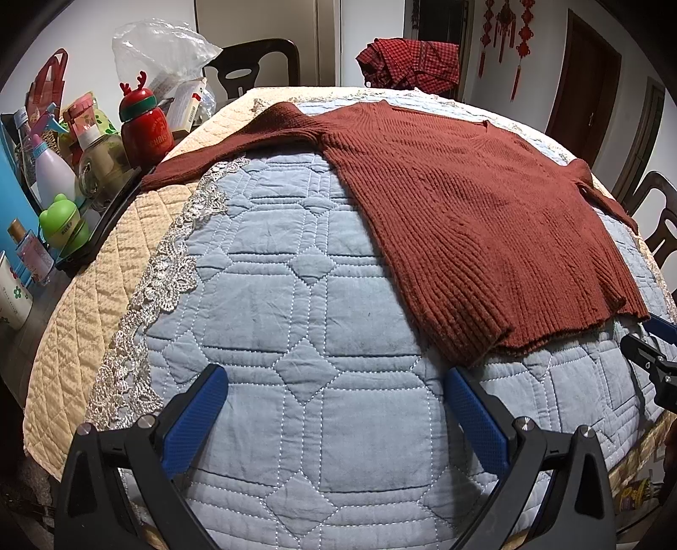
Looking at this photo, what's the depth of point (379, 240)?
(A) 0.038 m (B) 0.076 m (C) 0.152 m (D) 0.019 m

(C)

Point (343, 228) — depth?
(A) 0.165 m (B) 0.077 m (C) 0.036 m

(A)

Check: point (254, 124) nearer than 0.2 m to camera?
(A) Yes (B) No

(B)

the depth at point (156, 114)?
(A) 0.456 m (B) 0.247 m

(B)

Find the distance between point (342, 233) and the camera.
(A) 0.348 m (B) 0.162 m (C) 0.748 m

(B)

